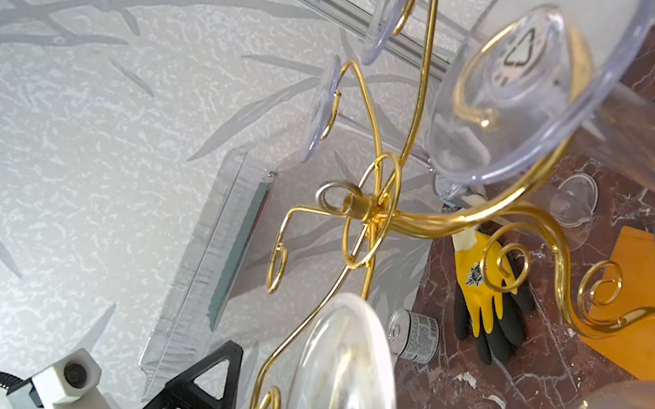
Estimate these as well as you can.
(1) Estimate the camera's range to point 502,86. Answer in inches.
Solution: roughly 3.9 in
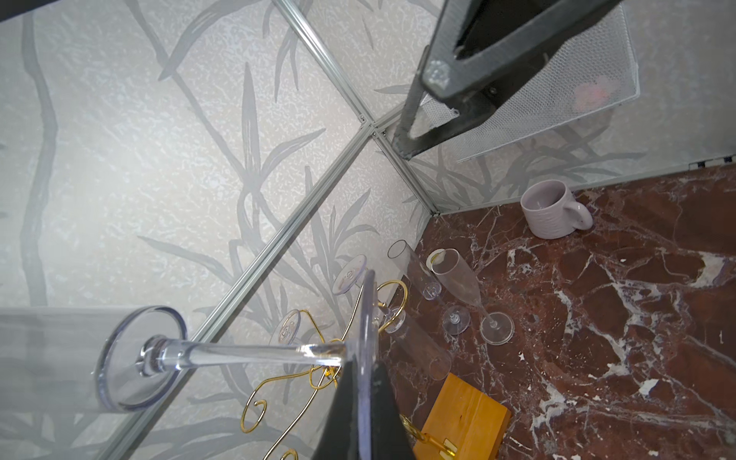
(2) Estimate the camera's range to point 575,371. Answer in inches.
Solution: roughly 16.1 in
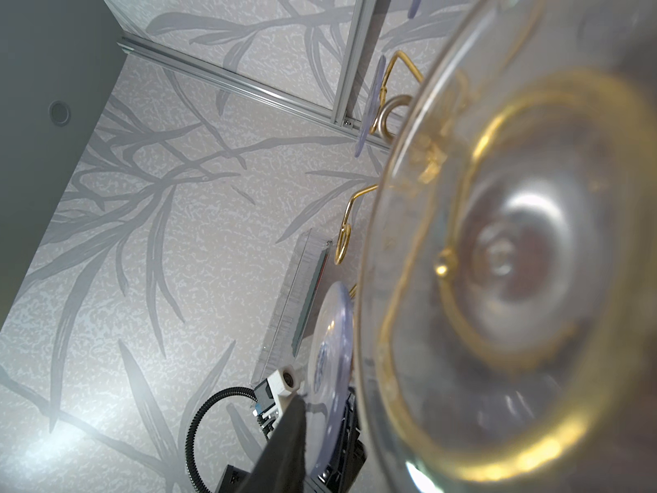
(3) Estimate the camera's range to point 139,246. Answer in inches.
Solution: roughly 26.1 in
